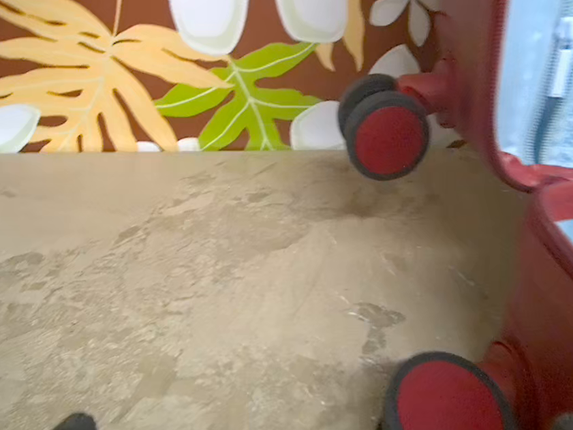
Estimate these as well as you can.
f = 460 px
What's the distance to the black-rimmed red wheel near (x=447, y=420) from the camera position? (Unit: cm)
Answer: 19.6
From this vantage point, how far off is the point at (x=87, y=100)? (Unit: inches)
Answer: 20.2
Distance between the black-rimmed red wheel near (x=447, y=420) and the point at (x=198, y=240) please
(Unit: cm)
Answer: 23.6
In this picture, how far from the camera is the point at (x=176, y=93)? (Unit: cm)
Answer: 51.7
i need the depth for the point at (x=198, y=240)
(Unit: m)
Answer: 0.376
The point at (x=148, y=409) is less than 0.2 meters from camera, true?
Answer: No
